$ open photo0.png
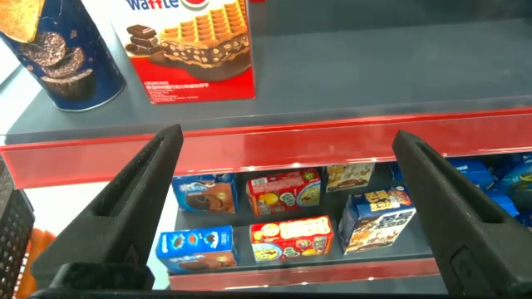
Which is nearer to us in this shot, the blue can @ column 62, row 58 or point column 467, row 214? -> Point column 467, row 214.
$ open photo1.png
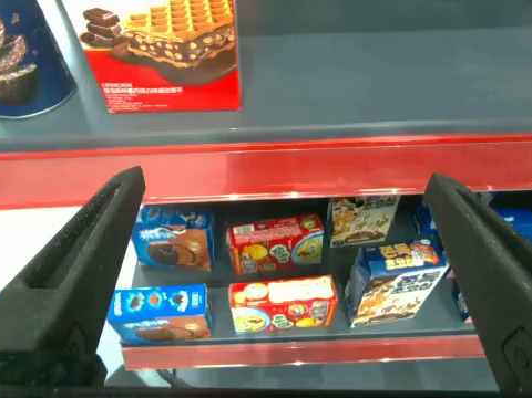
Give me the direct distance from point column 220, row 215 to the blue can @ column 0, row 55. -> 17.1 inches.
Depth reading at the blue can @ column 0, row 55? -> 8.5 inches.
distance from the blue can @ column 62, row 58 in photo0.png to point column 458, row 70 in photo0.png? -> 13.5 inches.
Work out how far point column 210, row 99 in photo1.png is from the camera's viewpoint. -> 9.7 inches.
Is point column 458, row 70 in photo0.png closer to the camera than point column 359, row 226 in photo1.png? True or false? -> True.
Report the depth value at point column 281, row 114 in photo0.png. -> 8.9 inches.
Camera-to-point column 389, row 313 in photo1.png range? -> 21.6 inches.
